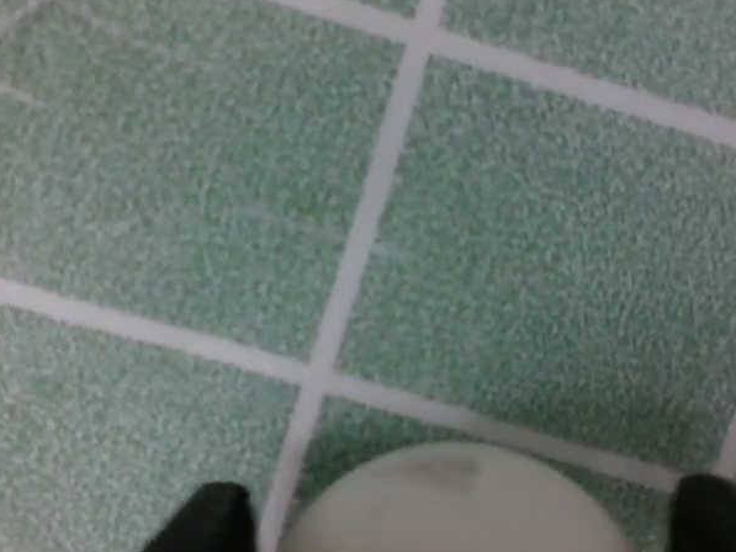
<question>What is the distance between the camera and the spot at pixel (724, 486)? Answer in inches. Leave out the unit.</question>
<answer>4.3</answer>
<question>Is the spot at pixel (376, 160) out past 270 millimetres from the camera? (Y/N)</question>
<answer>N</answer>
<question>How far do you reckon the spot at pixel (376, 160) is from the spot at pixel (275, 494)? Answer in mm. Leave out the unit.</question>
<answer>41</answer>
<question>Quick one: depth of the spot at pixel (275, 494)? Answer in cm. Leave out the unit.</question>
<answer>13.0</answer>
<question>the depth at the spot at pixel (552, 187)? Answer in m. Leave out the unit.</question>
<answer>0.122</answer>
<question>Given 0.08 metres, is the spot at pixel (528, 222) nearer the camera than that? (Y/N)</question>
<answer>N</answer>
